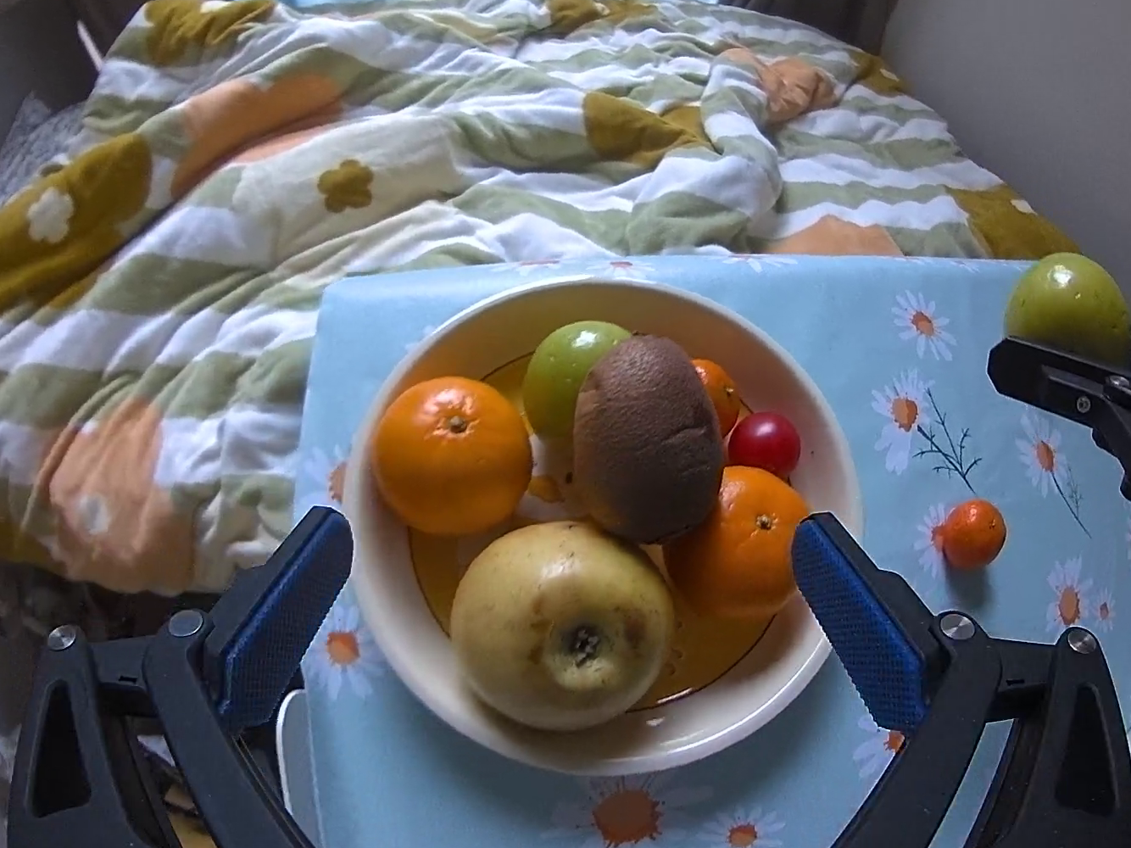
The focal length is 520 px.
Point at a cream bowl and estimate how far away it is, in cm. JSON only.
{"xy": [495, 332], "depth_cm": 22.4}
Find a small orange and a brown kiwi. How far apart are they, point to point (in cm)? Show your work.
Small orange: at (448, 447), depth ≈ 16.5 cm
Brown kiwi: at (646, 428), depth ≈ 14.8 cm
Offset in the image plane ≈ 6.2 cm
Depth offset = 16.5 − 14.8 = 1.7 cm
Straight-line distance = √(offset in the image plane² + depth offset²) = √(6.2² + 1.7²) = 6.4 cm
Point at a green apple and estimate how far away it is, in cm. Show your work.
Position in the image: (557, 371)
Edges: (531, 426), (596, 321)
Size in the image = √((596 − 531)² + (426 − 321)²) = 123 px
Physical size ≈ 4.6 cm
Depth = focal length × physical size / size in the image = 520 × 4.6 / 123 = 19.4 cm
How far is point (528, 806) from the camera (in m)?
0.145
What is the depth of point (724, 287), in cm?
28.3
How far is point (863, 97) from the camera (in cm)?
79.0
